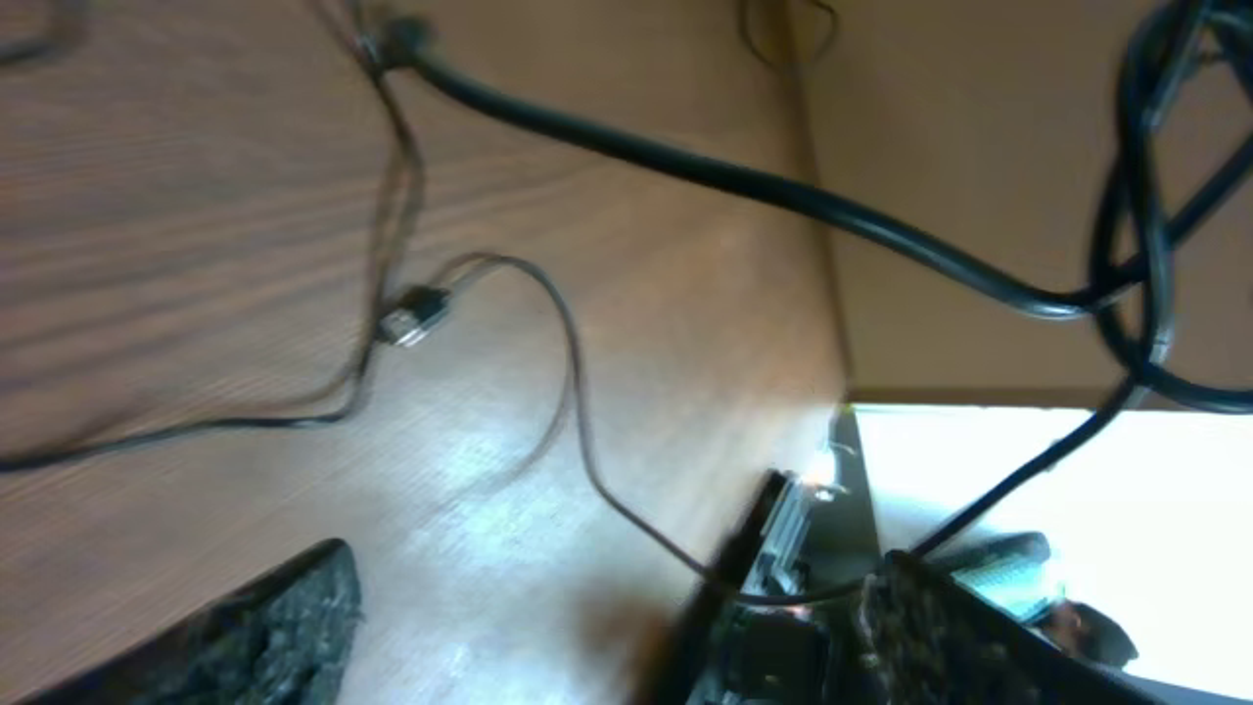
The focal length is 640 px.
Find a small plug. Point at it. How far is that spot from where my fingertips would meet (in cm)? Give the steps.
Where the fingertips would meet: pixel (621, 578), depth ≈ 9.5 cm
Small plug: pixel (419, 310), depth ≈ 27.9 cm
Forward = object depth − fingertip depth = 27.9 − 9.5 = 18.4 cm
Right of the fingertips ≈ -9.0 cm
Down from the fingertips ≈ -5.3 cm
Straight-line distance = √(forward² + right² + down²) = √(18.4² + (-9.0)² + (-5.3)²) = 21.2 cm
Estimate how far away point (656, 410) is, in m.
0.45
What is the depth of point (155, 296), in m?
0.20
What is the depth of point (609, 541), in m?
0.39
